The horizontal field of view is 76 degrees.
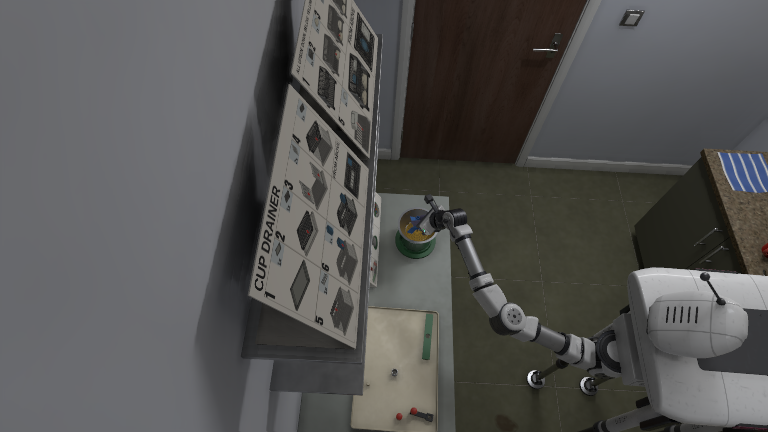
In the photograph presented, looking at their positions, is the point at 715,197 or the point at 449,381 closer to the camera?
the point at 449,381

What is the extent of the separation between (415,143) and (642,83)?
133.3cm

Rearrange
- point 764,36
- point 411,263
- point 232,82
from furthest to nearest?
point 764,36
point 411,263
point 232,82

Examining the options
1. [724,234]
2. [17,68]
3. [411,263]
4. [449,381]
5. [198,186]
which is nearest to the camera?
[17,68]

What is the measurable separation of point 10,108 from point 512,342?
2.695m

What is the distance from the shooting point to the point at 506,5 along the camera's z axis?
2.286 metres

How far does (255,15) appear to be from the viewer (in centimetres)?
90.5

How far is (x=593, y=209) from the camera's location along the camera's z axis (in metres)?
3.179

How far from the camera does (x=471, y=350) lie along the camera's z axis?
2.693 metres

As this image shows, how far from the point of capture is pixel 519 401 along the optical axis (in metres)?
2.566

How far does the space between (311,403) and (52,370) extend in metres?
1.447

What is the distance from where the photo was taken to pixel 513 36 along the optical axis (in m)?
2.435

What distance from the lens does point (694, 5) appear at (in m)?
2.243

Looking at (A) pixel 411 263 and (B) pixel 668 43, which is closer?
(A) pixel 411 263

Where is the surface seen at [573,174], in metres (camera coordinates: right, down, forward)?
(1.281, -0.281, 3.315)

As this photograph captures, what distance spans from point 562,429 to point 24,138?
271.0 cm

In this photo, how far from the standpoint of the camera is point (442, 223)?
65.13 inches

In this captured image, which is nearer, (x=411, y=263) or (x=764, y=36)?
(x=411, y=263)

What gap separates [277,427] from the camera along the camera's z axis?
133.7 cm

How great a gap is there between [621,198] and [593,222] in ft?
0.962

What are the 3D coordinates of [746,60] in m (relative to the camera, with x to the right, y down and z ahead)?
(1.847, -0.792, 2.499)

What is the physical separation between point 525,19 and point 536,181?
121.8cm

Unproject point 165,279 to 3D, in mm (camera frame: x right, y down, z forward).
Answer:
(-259, 75, 580)
